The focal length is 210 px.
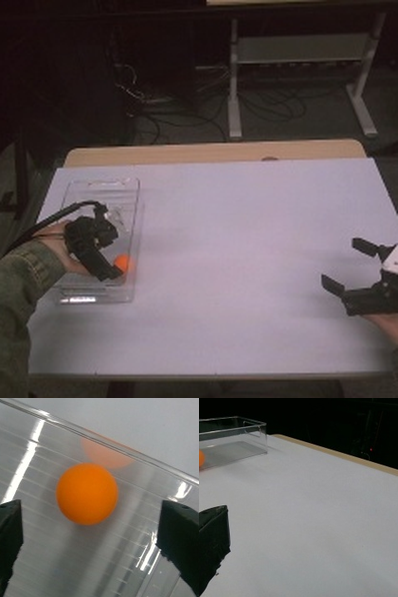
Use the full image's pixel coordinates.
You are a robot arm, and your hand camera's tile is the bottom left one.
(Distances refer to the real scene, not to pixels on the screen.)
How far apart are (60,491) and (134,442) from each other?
2.92 inches

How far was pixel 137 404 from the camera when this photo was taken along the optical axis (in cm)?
16.3

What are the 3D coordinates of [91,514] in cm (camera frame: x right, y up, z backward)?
(-0.5, -1.0, -12.5)

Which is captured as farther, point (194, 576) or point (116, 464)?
point (116, 464)

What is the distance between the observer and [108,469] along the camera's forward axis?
0.163 metres

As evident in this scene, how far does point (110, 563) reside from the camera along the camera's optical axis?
166mm

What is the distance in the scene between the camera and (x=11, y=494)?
0.529 feet

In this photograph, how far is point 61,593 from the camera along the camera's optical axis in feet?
0.542

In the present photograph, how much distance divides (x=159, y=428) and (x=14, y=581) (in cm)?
16.9

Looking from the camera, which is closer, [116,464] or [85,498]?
[85,498]

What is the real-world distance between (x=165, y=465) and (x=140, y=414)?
44 mm

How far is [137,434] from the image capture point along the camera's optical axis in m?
0.164

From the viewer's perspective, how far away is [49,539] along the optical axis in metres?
0.164

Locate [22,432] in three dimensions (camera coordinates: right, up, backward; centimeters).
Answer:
(-6.3, 5.3, -16.0)

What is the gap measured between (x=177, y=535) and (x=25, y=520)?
0.384ft

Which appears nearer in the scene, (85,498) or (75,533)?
(85,498)

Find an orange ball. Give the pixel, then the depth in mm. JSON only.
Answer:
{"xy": [87, 493], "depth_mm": 122}

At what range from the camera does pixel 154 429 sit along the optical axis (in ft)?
0.539
